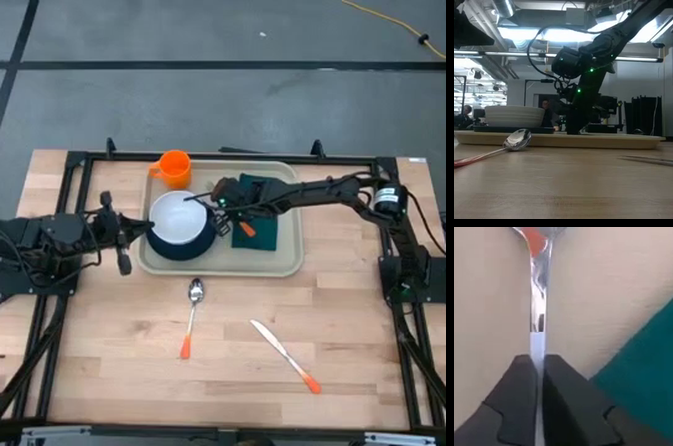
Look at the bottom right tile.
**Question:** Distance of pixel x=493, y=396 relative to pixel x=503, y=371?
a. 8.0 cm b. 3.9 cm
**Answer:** b

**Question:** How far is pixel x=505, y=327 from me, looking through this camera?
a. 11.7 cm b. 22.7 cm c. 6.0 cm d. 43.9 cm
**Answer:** a

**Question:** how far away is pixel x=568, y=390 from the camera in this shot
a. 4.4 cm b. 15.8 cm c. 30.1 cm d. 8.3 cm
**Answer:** d

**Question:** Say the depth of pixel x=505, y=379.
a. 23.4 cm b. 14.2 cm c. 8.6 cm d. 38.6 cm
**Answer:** c

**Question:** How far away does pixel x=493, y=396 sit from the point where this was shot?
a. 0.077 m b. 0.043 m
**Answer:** a

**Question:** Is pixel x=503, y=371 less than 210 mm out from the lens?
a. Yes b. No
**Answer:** a

